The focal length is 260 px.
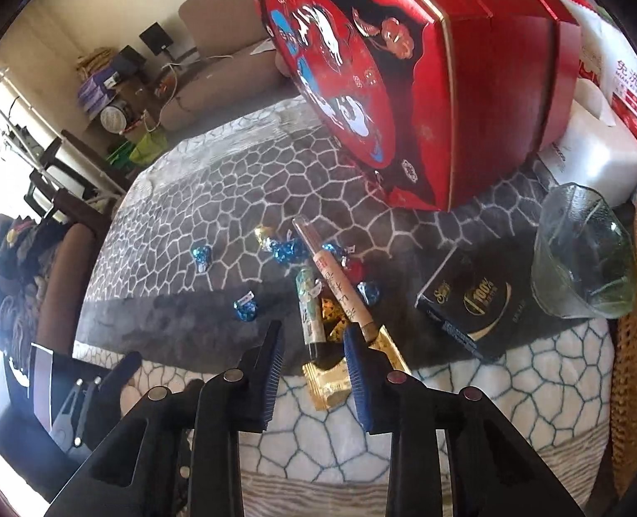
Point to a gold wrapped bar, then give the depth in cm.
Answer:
[332,386], 16.9 cm

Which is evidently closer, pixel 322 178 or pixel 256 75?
pixel 322 178

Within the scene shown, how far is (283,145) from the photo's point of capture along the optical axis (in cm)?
34.1

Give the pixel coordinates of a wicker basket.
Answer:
(629,339)

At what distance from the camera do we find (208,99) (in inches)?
31.36

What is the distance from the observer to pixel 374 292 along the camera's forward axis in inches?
7.60

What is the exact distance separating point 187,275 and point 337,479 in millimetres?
277

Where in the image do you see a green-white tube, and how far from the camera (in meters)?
(309, 314), 0.196 meters

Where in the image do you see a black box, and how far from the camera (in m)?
[465,305], 0.147 m

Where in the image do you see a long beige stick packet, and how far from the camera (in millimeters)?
(340, 289), 195 millimeters

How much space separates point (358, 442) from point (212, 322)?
0.598 feet

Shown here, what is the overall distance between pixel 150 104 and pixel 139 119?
0.287 m

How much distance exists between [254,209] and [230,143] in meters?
0.203

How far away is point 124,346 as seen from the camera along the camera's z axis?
284mm

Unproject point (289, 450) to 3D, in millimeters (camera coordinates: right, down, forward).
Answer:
(-22, 155, 163)

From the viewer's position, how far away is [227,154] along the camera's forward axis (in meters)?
0.391

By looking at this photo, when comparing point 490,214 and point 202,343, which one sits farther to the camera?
point 202,343

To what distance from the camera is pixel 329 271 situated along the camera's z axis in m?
0.203

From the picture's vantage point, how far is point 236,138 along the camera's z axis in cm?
40.9

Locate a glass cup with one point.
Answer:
(581, 256)

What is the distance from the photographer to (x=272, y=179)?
31.4 centimetres

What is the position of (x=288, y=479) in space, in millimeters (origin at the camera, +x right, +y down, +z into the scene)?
(-23, 181, 150)

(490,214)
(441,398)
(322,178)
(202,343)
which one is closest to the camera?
(441,398)
